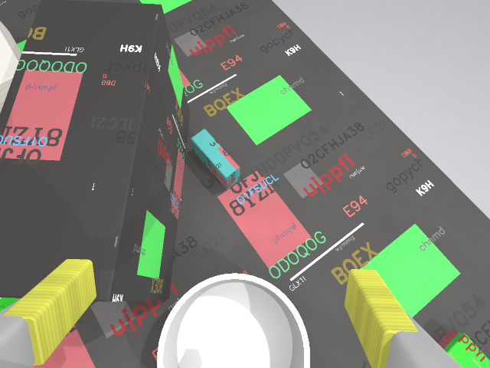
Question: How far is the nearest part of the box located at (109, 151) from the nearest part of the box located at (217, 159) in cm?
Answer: Around 1 cm.

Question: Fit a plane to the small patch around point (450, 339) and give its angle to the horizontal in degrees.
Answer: Around 90 deg.

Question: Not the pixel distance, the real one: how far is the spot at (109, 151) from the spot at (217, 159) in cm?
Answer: Around 12 cm.

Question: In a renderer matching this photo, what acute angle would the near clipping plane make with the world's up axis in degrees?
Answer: Around 70 deg.

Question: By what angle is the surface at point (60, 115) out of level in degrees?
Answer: Around 0 deg.

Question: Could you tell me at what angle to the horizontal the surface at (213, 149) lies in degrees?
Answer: Around 0 deg.

